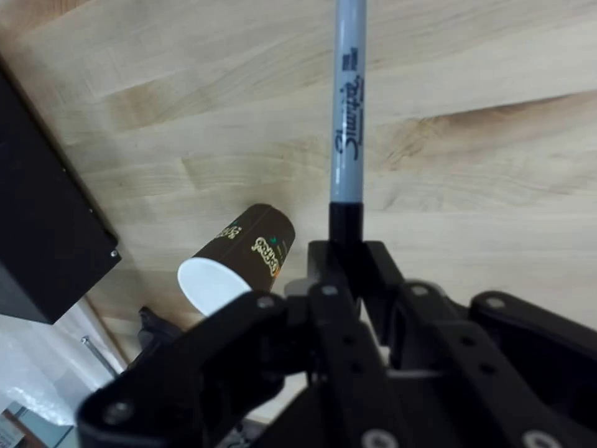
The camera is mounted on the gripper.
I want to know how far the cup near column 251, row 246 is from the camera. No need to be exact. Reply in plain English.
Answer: Somewhere near 42 centimetres.
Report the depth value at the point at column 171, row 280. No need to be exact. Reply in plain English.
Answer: Looks like 66 centimetres.
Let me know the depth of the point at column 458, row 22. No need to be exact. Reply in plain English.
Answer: Roughly 30 centimetres.
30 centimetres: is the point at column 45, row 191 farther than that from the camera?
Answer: Yes.
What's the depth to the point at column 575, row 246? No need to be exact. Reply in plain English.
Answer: The point at column 575, row 246 sits about 36 centimetres away.
